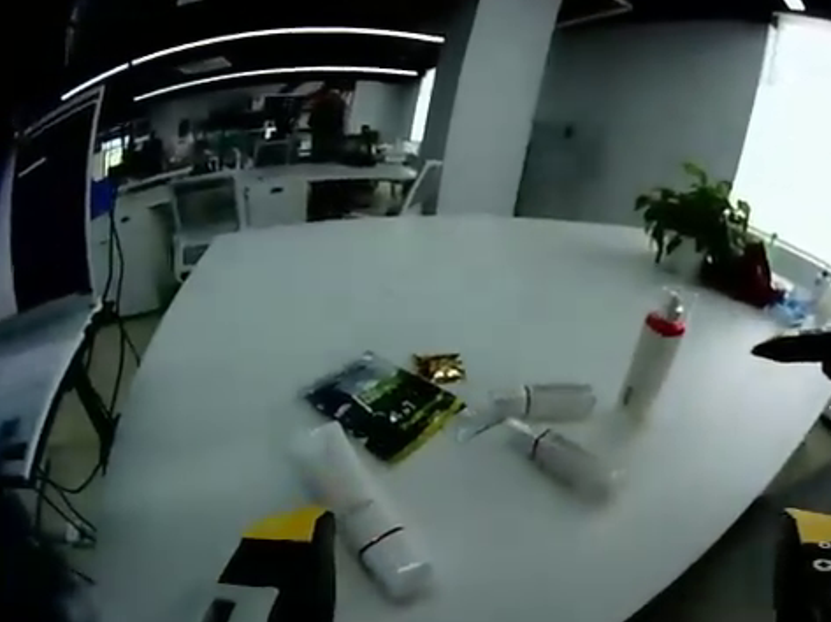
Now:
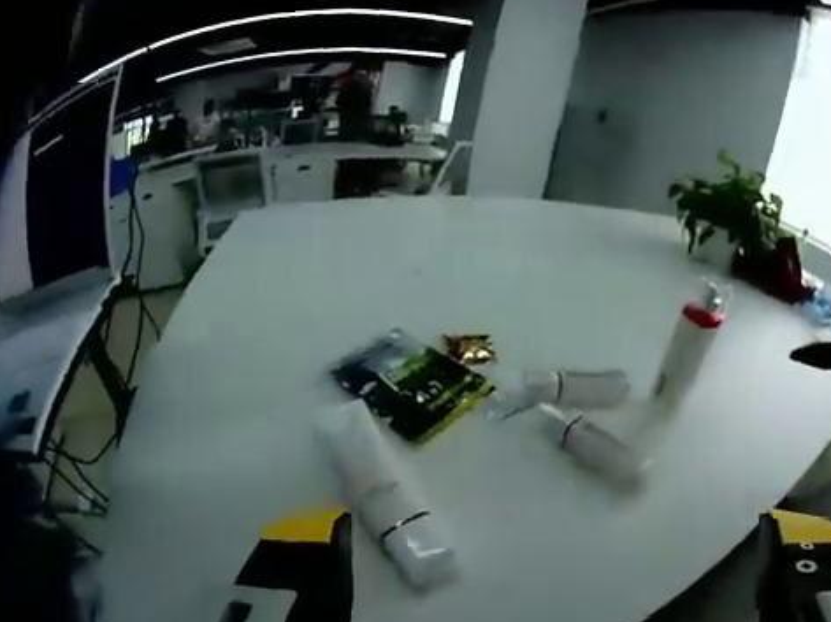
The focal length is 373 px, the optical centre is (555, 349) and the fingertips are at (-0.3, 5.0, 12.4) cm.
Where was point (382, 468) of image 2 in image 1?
[358, 487]
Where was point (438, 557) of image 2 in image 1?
[416, 572]
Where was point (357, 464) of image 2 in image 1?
[333, 484]
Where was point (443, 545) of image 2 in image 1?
[421, 560]
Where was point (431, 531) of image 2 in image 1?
[408, 546]
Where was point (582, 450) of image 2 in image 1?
[552, 462]
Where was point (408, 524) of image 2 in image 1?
[385, 539]
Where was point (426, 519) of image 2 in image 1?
[402, 533]
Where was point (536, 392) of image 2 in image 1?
[505, 408]
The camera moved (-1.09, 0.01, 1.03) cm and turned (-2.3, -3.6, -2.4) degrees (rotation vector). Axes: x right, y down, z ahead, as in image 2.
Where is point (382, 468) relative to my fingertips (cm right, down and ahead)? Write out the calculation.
In image 1: (358, 487)
Lens distortion: too large to triangulate
Estimated depth ≈ 25.5 cm
Right of the camera ≈ -13.3 cm
Down from the camera ≈ 9.1 cm
Offset = (right, down, depth) − fingertips = (-13.3, 9.1, 25.5) − (-0.3, 5.0, 12.4) = (-13.0, 4.1, 13.1) cm
Would the fingertips close on that exact spot? no
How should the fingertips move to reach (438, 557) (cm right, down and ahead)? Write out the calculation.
In image 1: (416, 572)
Lens distortion: too large to triangulate
Estimated depth ≈ 21.0 cm
Right of the camera ≈ -7.8 cm
Down from the camera ≈ 13.8 cm
Offset = (right, down, depth) − fingertips = (-7.8, 13.8, 21.0) − (-0.3, 5.0, 12.4) = (-7.5, 8.8, 8.6) cm
Would the fingertips close on that exact spot? no
